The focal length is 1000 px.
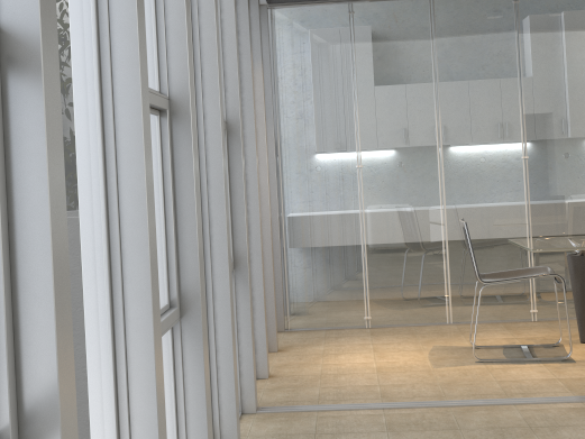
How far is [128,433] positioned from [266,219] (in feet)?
15.1

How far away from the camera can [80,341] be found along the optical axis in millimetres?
2418

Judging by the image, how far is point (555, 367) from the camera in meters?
6.35

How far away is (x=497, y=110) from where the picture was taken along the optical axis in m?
8.09

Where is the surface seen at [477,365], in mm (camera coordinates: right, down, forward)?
(1192, 937, 6538)

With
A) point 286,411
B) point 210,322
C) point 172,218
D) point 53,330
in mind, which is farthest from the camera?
point 286,411

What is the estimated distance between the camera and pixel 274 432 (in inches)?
201

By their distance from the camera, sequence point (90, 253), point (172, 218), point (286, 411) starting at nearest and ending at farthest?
point (90, 253) → point (172, 218) → point (286, 411)

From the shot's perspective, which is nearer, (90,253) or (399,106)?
(90,253)

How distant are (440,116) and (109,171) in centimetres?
574

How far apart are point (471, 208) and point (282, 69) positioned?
1917 mm

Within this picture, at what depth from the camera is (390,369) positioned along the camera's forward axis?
21.4 feet

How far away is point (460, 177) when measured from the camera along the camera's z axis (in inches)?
321

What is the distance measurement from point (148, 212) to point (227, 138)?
8.99 feet

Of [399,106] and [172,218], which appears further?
[399,106]

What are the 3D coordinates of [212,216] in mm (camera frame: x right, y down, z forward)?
(-366, -16, 4563)

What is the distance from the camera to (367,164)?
815cm

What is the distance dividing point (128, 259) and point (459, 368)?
13.4 feet

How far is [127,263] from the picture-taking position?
2.74 m

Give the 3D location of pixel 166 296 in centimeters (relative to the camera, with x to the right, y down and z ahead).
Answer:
(-45, 28, 360)

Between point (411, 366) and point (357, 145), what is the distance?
2206mm

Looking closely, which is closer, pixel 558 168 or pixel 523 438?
pixel 523 438

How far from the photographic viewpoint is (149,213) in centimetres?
276
